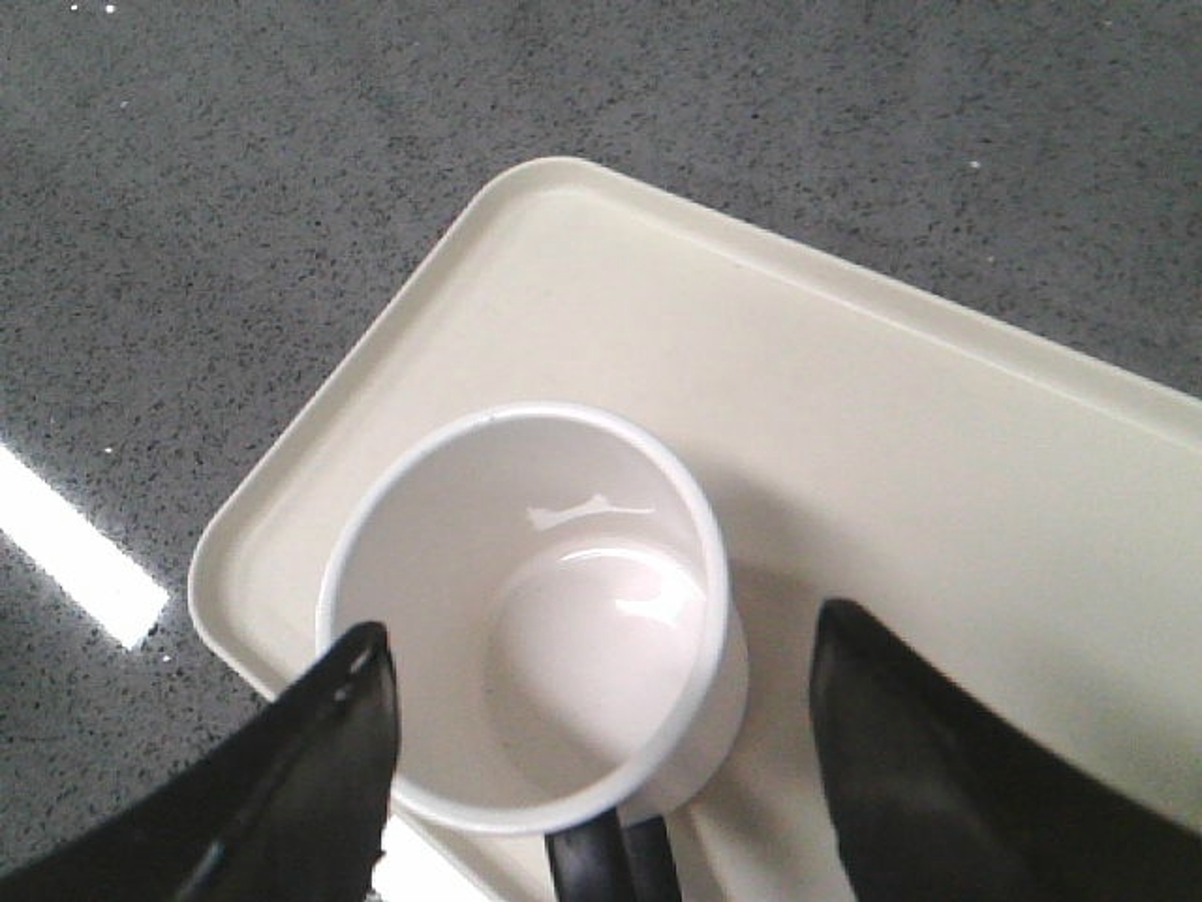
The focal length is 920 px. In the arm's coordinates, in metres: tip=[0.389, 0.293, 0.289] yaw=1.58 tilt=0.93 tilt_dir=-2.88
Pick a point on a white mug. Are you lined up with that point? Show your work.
White mug: at (536, 555)
Going straight down, the gripper lands at: (801, 826)
Gap right in the image ≈ -0.061 m
Gap up in the image ≈ 0.074 m
Image right, in the arm's axes = (cos(yaw), sin(yaw)) = (cos(1.58), sin(1.58)) = (-0.009, 1.000)
Image up, in the arm's axes = (-sin(yaw), cos(yaw)) = (-1.000, -0.009)
Move = gap right × image right + gap up × image up = -0.061 × (-0.009, 1.000) + 0.074 × (-1.000, -0.009) = (-0.073, -0.062) m
Target = tip + move = (0.389, 0.293) + (-0.073, -0.062) = (0.316, 0.231) m
Distance to move = √((-0.073)² + (-0.062)²) = 0.096 m
Lined up (within 0.02 m)? 0.096 ≥ 0.02, so no
